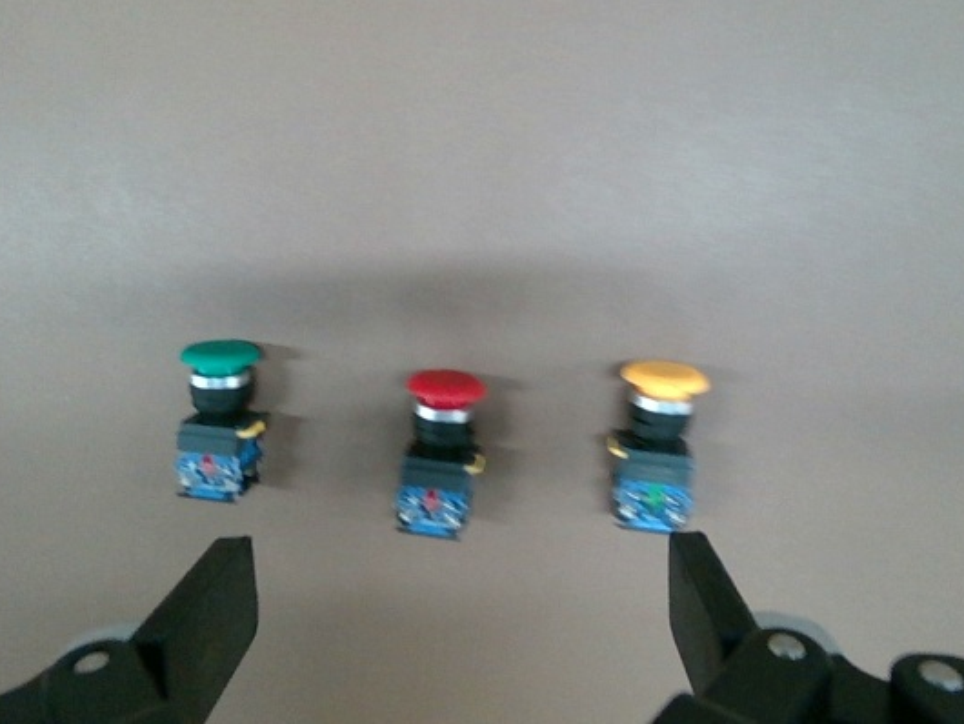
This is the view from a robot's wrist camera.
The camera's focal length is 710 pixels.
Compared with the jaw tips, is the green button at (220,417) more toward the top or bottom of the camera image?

The green button at (220,417) is closer to the top edge than the jaw tips.

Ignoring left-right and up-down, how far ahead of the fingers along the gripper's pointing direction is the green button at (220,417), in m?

0.193 m or so.

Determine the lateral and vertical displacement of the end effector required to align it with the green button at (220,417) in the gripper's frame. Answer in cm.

It's 13.4 cm to the left and 2.8 cm down.

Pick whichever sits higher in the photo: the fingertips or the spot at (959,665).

The fingertips are higher in the photo.

